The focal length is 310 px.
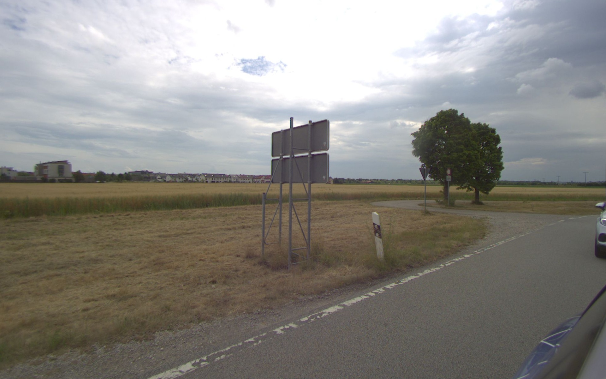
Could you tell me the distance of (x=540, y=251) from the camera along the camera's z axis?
7354 millimetres

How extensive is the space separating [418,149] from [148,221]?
2368cm

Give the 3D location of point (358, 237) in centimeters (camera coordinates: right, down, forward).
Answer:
(178, 149, 946)

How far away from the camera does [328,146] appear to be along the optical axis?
6.27 metres

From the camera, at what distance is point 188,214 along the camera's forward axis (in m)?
16.2

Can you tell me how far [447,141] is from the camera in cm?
2665

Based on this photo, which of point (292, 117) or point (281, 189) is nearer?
point (292, 117)

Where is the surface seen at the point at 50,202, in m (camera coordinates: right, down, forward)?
(-12.21, 0.77, 15.39)

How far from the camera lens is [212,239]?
931cm

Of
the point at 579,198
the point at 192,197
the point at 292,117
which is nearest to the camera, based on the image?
the point at 292,117

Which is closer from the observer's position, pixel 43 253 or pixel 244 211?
pixel 43 253

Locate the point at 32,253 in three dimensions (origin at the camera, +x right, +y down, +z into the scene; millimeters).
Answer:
(-6061, 1486, 7143)

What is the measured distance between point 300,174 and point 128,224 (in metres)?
8.65

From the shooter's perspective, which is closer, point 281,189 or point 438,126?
point 281,189

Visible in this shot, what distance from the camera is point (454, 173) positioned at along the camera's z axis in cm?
2680

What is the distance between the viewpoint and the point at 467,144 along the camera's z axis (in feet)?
91.8

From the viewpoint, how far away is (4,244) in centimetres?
797

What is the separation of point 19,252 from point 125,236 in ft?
8.05

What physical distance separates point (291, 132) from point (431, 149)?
2513 centimetres

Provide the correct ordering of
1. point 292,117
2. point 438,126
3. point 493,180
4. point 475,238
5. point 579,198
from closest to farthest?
point 292,117 → point 475,238 → point 438,126 → point 493,180 → point 579,198

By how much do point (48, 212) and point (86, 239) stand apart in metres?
8.29

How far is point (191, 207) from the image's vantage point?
20.1m

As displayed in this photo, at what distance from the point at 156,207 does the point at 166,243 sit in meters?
11.0
